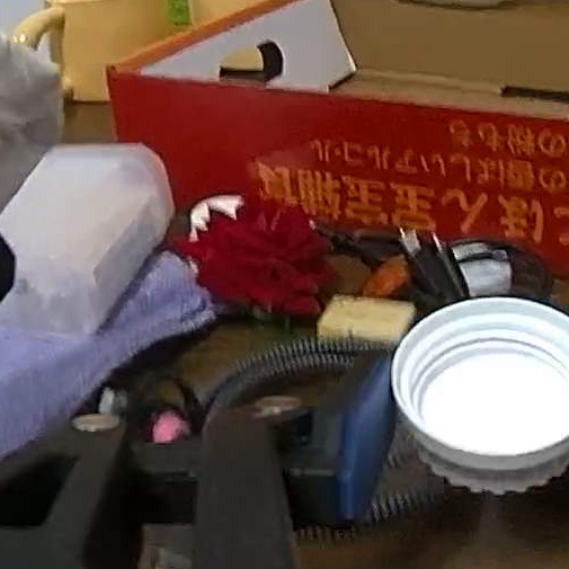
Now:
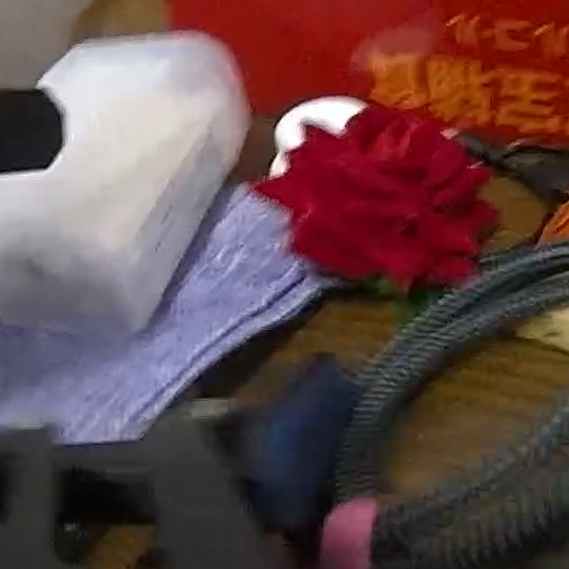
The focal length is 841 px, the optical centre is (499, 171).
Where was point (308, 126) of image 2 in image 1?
[212, 211]
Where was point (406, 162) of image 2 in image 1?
[275, 232]
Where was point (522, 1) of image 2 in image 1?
[359, 131]
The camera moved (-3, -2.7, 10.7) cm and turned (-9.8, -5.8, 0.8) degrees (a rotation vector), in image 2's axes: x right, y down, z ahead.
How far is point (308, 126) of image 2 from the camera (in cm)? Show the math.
Match in image 1: (212, 211)
Lens distortion: too large to triangulate
Estimated depth ≈ 22.1 cm
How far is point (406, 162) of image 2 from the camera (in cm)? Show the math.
Match in image 1: (275, 232)
Lens distortion: too large to triangulate
Estimated depth ≈ 20.1 cm
